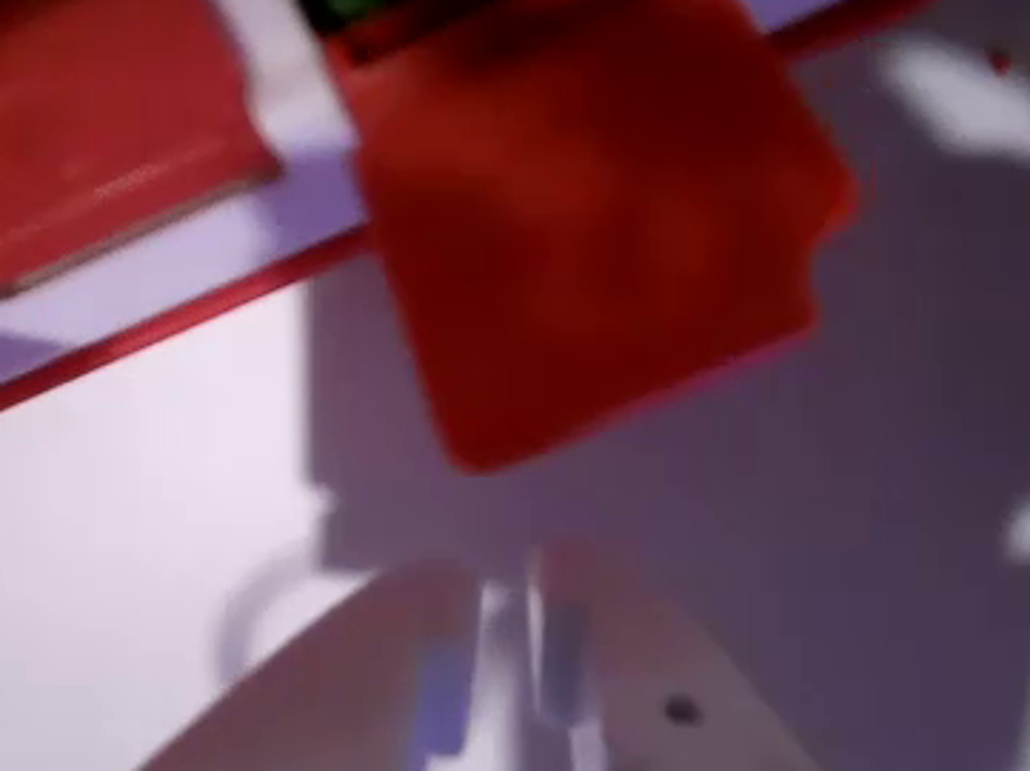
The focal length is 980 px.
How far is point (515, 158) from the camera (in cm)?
6.6
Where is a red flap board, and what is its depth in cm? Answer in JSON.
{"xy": [600, 172], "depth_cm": 6.3}
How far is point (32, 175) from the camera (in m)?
0.069
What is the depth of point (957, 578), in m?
0.108
